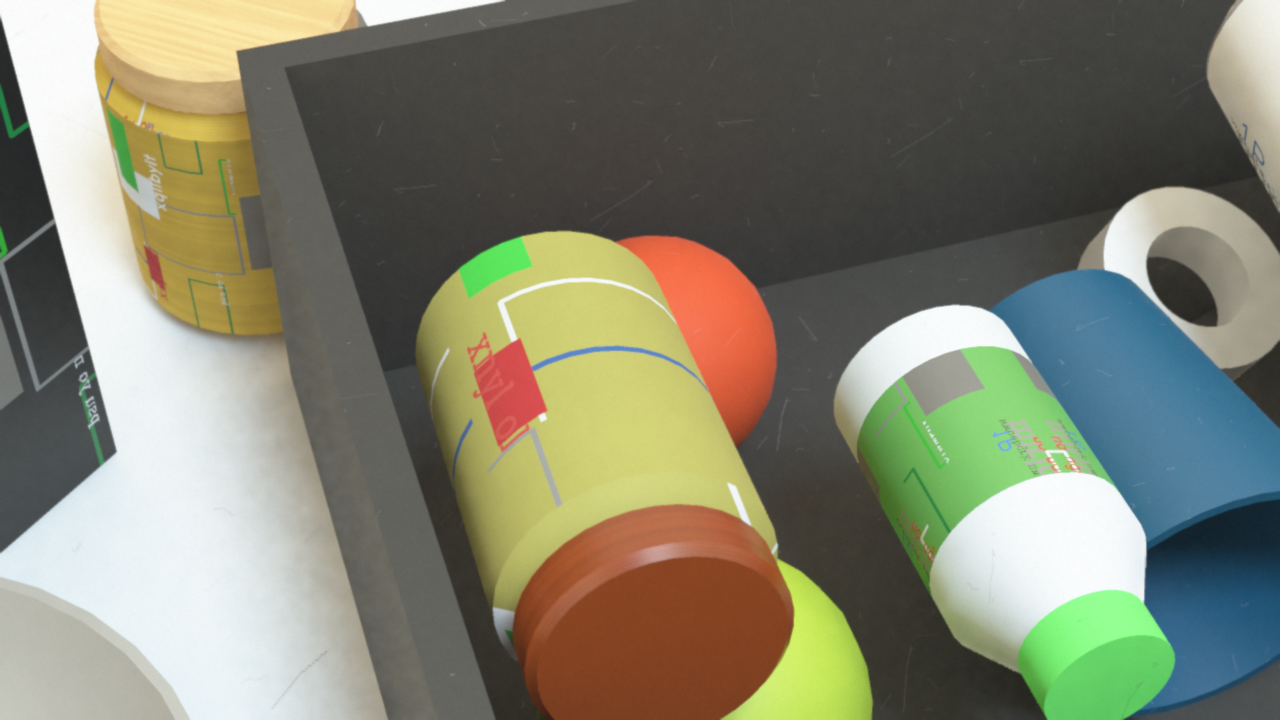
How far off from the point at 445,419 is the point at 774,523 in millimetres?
148

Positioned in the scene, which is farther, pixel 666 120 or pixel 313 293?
pixel 666 120

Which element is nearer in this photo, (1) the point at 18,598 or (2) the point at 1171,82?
(1) the point at 18,598

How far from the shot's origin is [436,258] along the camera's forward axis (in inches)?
23.29

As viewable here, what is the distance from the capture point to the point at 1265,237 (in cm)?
60.5

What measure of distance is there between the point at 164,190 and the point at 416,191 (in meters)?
0.074

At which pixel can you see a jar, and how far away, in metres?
[600,486], 0.409 metres

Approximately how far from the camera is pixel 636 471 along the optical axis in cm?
41.1

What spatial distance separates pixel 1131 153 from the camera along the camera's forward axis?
0.652m

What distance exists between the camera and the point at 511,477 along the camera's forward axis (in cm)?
42.4

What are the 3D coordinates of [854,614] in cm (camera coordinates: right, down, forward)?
(5.7, 6.8, 55.7)

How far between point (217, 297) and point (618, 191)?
122 millimetres

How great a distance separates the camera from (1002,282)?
25.37 inches

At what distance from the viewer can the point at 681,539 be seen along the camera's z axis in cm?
40.0

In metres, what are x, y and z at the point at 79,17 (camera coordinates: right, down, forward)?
(-0.198, -0.121, 0.739)

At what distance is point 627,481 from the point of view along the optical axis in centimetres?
41.0

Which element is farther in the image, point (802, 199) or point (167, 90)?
point (802, 199)

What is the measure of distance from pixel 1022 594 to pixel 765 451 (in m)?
0.162
